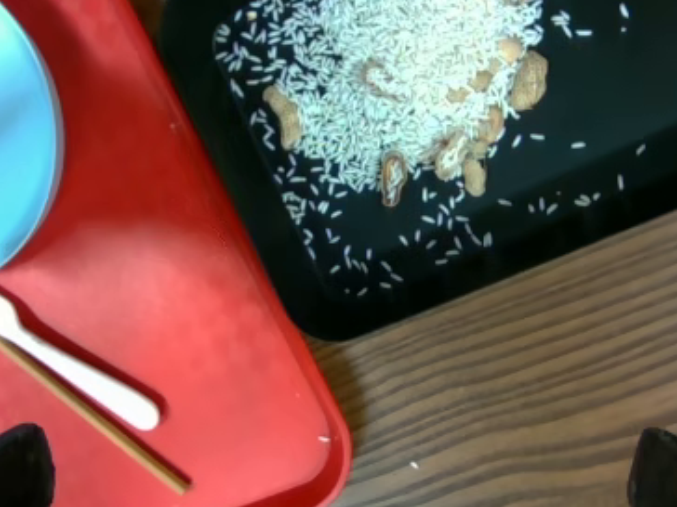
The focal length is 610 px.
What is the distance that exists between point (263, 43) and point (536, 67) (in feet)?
0.45

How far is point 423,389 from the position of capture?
32.9cm

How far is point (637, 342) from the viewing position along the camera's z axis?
0.979 feet

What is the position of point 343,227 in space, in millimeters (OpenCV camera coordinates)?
(2, -14, 319)

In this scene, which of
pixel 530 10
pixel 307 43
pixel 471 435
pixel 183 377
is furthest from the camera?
pixel 183 377

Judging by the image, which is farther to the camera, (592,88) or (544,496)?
(544,496)

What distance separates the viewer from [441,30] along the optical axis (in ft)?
0.94

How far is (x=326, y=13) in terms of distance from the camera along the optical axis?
30.0 cm

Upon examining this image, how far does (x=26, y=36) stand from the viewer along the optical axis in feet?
1.07

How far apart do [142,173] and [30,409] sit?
177mm

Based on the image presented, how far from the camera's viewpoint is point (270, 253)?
31.3cm

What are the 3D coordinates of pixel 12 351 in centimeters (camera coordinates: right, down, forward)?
(-20.5, 6.2, 37.9)

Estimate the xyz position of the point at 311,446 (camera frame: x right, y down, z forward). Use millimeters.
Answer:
(-15, 111, 349)

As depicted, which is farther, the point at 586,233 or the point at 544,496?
the point at 544,496

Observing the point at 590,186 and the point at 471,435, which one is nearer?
the point at 590,186

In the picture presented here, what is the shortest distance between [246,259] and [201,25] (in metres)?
0.12

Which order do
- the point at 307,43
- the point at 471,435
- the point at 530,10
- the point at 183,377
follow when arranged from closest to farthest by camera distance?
the point at 530,10 < the point at 307,43 < the point at 471,435 < the point at 183,377

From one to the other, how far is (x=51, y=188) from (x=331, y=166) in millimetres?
158

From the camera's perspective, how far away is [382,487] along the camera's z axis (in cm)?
34.5

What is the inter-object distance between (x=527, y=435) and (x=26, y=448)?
0.28 metres

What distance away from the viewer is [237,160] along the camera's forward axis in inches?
12.37

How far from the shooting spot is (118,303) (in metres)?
0.36

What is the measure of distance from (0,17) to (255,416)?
0.27 meters
